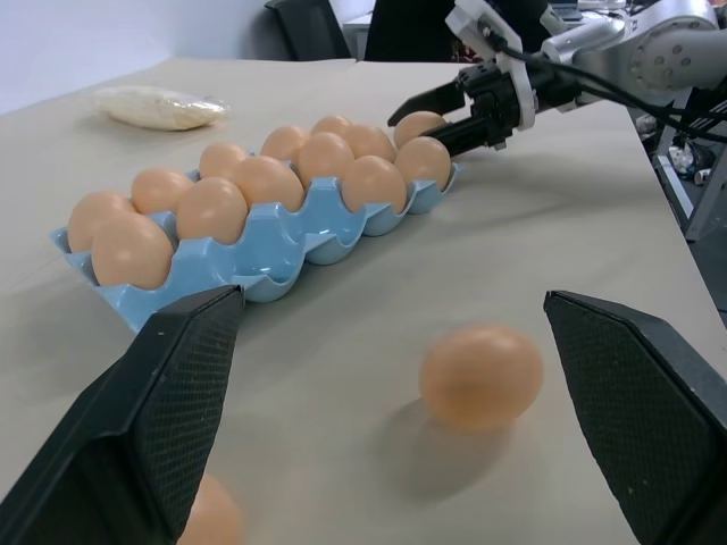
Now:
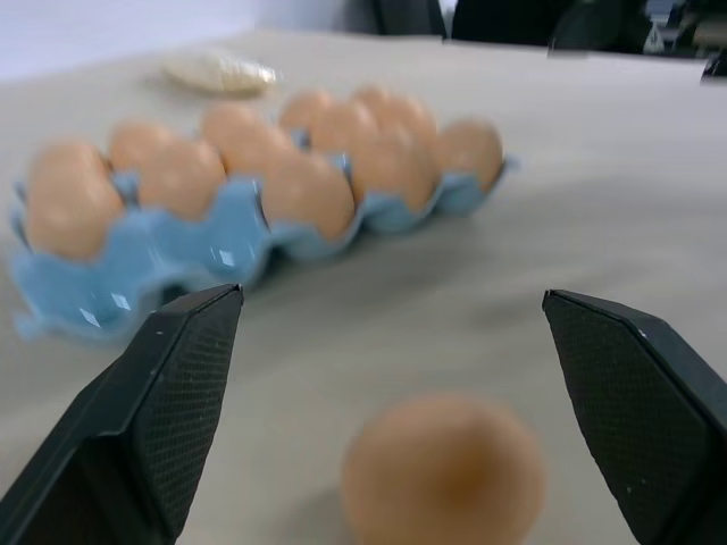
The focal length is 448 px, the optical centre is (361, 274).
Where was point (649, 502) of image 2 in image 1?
on the gripper
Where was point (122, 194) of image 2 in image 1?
[164, 231]
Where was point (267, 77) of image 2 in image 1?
[216, 109]
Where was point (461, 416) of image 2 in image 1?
[494, 336]
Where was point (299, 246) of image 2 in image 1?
[320, 253]
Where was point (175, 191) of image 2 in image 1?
[213, 222]
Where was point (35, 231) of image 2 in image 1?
[105, 271]
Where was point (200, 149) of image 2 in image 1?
[224, 186]
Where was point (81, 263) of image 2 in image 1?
[151, 292]
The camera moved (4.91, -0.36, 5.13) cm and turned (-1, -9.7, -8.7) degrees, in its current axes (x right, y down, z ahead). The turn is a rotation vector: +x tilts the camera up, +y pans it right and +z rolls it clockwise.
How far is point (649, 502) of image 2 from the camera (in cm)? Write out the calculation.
Same point in image 1: it moves with the camera, so can't triangulate
Depth by eye ≈ 6.6 cm
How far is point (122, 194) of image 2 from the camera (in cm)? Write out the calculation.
Same point in image 1: (164, 231)
Lens distortion: small
Without the rotation = (164, 231) rotated by (1, 9.7, 8.7) degrees = (257, 203)
Disparity in x = 257 - 122 = 135 px
Pixels from centre = 257 - 361 = -104 px
Depth = (focal length × move right - pixels from centre × move ahead) / disparity = (448 × 4.91 - (-104) × 5.13) / 135 = (2199.68 - (-533.52)) / 135 = 2733.2 / 135 = 20.2 cm
